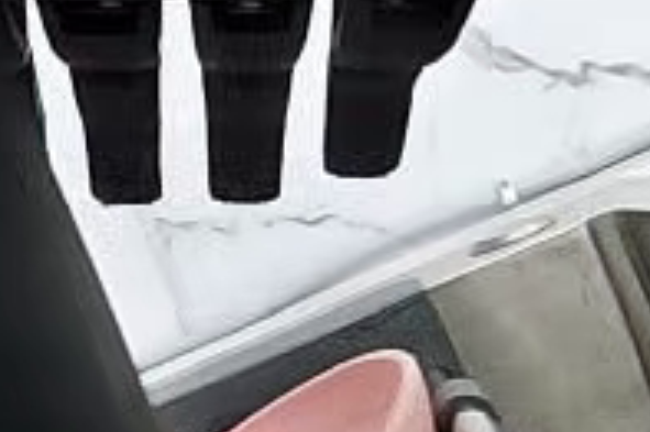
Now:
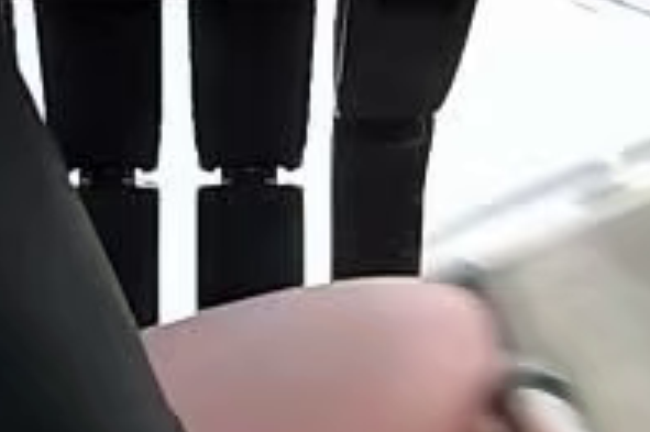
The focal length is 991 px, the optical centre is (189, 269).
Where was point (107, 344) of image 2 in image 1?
on the gripper
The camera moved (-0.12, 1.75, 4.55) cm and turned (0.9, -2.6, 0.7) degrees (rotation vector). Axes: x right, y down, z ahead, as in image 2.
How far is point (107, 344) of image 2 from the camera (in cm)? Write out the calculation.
Same point in image 1: it moves with the camera, so can't triangulate
Depth by eye ≈ 6.3 cm
